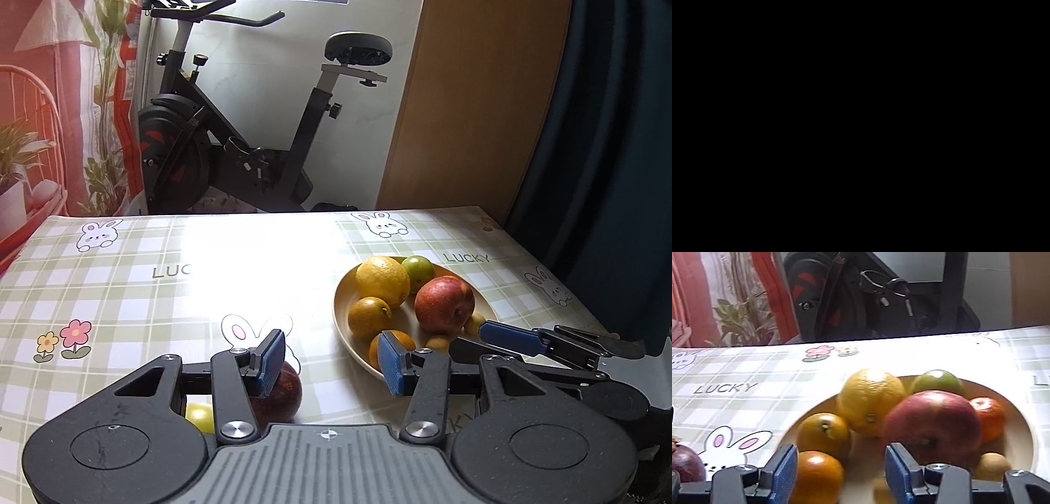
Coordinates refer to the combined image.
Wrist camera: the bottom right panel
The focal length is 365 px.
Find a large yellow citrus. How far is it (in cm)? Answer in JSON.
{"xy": [870, 397], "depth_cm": 27.2}
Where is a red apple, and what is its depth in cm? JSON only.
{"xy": [932, 424], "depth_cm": 21.5}
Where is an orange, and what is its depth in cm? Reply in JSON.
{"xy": [816, 481], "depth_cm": 22.2}
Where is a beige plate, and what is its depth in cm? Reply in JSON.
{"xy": [1029, 446], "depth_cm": 21.8}
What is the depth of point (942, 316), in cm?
104.8
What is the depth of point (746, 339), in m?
1.122
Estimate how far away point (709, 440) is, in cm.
35.0
